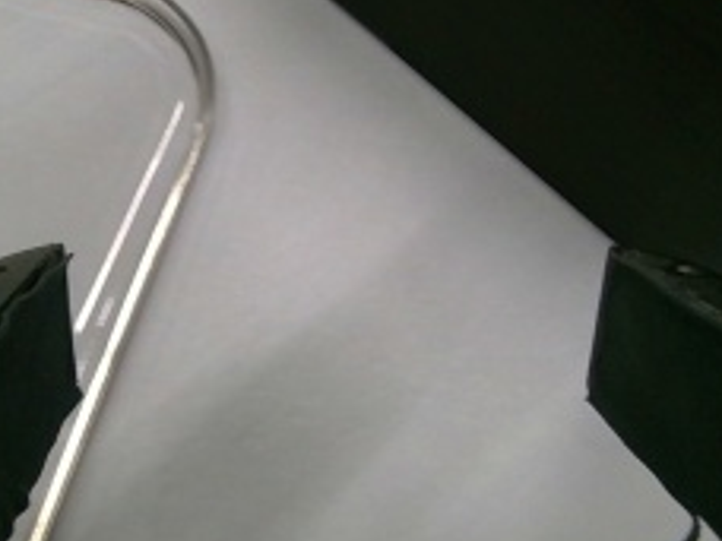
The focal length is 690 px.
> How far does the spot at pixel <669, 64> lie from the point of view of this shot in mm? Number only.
122
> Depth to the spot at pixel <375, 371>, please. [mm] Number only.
144
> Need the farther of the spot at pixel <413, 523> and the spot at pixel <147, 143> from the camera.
spot at pixel <147, 143>
